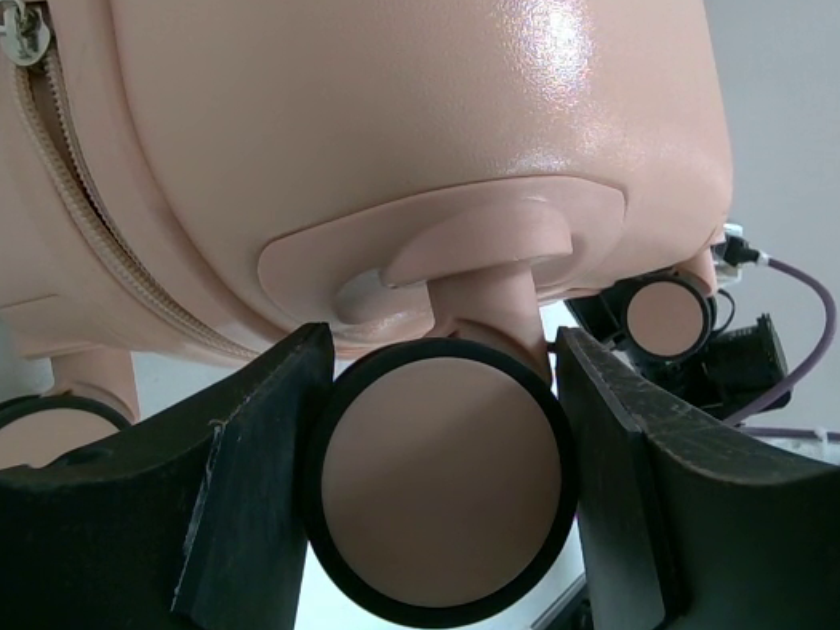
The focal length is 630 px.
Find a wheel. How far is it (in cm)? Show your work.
Location: (440, 475)
Edge pixels: (304, 483), (576, 483)
Size in the image = 576 - 304 = 272 px
Real size ≈ 5.0 cm
Distance = focal length × real size / size in the image = 630 × 5.0 / 272 = 11.6 cm
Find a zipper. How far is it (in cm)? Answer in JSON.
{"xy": [39, 85], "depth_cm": 17.0}
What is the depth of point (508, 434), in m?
0.117
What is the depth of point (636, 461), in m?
0.079
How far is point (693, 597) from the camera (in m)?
0.066
